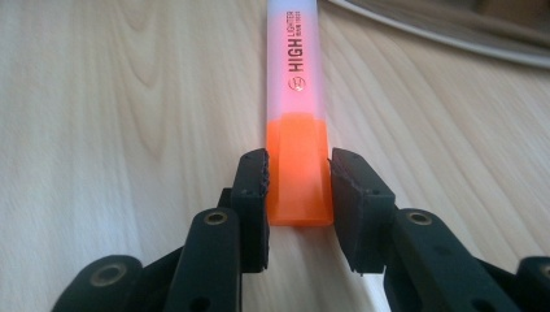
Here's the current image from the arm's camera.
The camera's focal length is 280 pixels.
Please estimate how far the point at (269, 70) lies from the point at (286, 109). Measure in inches. Roughly is fine.
=> ~1 inch
Where along the depth axis is the highlighter near (295, 98), counting from the camera (inches)? Roughly is fine.
=> The highlighter near (295, 98) sits about 4 inches away.
what is distance of the point at (490, 203) to the camera
Measure in inches. Roughly is fine.
=> Approximately 4 inches.
Range to the point at (352, 118) (inches)? Roughly is fine.
=> Depth: 5 inches.
Determine whether the point at (14, 116) is located at a distance greater than 9.8 inches from the camera.
=> No
Has the point at (99, 64) got more than 10 inches of space between it and the camera?
=> No
